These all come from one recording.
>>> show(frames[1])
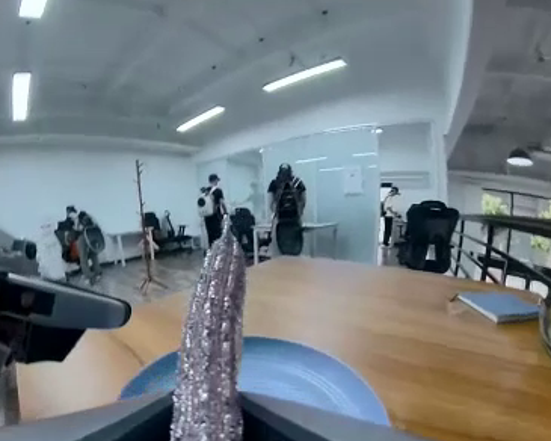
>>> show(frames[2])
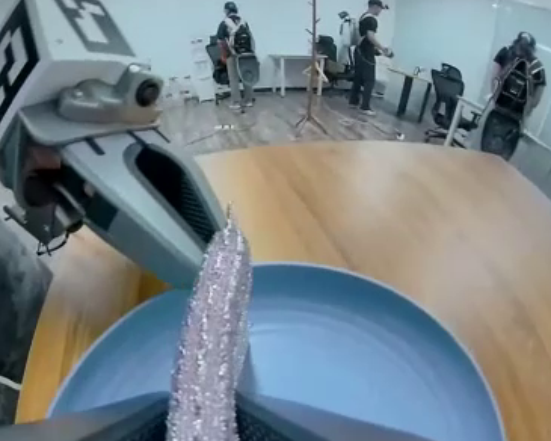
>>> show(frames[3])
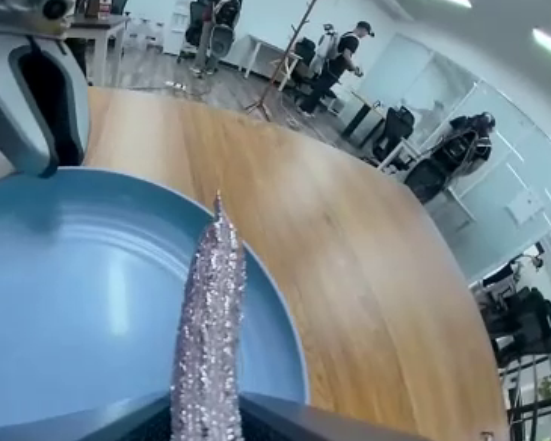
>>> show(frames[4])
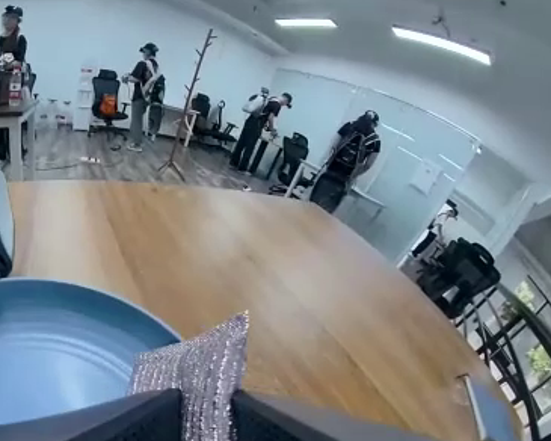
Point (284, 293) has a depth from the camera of 0.28 m.
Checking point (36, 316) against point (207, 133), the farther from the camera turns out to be point (207, 133).
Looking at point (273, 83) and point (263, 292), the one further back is point (273, 83).
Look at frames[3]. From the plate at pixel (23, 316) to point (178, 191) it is 0.16 m.
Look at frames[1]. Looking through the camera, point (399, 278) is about 0.66 m away.
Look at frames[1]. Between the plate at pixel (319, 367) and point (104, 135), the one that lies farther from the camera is point (104, 135).
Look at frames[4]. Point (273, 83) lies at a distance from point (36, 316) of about 5.57 m.
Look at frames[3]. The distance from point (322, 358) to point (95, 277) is 0.17 m.
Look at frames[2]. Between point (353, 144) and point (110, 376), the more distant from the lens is point (353, 144).
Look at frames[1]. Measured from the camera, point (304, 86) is 4.20 m away.
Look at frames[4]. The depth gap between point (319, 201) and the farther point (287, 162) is 1.10 m.
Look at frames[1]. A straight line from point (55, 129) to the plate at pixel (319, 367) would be 5.14 m long.
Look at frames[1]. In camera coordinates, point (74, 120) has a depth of 3.25 m.
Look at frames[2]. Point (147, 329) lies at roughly 0.11 m from the camera.
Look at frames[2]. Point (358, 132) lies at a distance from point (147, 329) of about 3.05 m.
